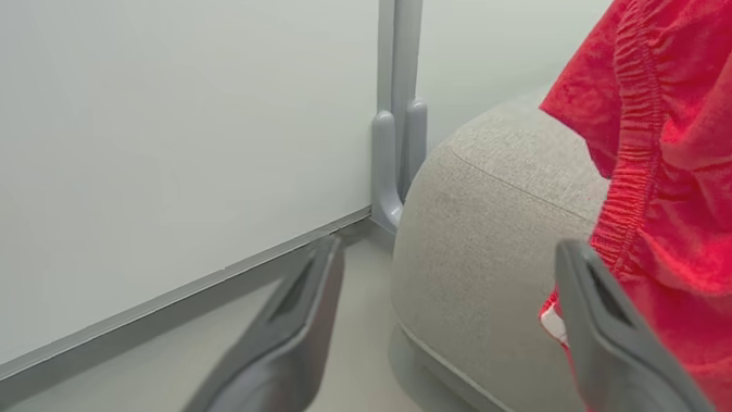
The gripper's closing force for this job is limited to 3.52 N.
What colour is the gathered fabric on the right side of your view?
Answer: The gathered fabric is bright red.
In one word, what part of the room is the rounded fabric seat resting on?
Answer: Floor
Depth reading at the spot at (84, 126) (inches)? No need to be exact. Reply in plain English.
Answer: The depth of the spot at (84, 126) is 22 in.
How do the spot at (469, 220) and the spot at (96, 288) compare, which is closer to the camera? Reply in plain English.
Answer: Of the spot at (469, 220) and the spot at (96, 288), the camera is closer to the spot at (469, 220).
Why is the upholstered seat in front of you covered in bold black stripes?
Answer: The seat has no bold stripes; it is covered in plain light grey fabric.
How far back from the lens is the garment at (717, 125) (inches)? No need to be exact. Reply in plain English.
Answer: Relative to the camera, the garment at (717, 125) sits at a depth of 7 in.
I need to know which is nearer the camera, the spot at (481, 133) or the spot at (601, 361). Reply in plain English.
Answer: From the camera's viewpoint, the closer of the spot at (481, 133) and the spot at (601, 361) is the spot at (601, 361).
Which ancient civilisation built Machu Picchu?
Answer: The Inca
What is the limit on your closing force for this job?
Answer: 3.52 N
